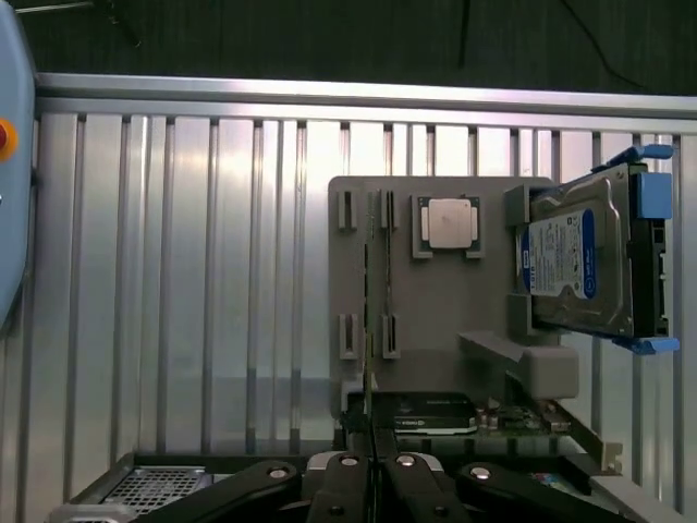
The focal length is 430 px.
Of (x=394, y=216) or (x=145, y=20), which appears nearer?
(x=394, y=216)

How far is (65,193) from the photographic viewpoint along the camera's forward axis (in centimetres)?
38.0

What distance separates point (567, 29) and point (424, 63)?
0.468m

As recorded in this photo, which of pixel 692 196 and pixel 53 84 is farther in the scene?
pixel 692 196

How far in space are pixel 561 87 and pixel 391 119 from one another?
1.155m

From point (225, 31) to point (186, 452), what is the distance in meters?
1.237

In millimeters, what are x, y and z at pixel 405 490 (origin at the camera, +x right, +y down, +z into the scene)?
(13, 49, 92)

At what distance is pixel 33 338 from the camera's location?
1.231ft

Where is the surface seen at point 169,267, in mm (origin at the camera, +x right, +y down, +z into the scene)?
(-159, 1, 382)

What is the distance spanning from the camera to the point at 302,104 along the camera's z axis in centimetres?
39.8

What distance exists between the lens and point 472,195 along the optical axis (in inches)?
14.91

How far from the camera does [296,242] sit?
39.0cm

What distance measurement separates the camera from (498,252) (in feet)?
1.274

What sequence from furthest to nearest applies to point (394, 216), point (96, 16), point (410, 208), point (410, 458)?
point (96, 16)
point (410, 208)
point (394, 216)
point (410, 458)

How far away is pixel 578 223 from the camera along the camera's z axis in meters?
0.288

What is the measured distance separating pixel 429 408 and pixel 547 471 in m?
0.142

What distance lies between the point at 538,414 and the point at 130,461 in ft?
1.113

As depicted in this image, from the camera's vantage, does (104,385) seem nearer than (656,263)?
No

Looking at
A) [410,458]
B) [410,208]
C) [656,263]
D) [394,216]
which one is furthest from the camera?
[410,208]

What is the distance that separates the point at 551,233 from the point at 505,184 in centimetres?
8.7

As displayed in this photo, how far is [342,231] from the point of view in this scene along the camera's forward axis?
1.259ft

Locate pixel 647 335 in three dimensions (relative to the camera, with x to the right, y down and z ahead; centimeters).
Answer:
(17.0, 3.9, 24.0)

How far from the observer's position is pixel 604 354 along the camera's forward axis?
40.0 centimetres
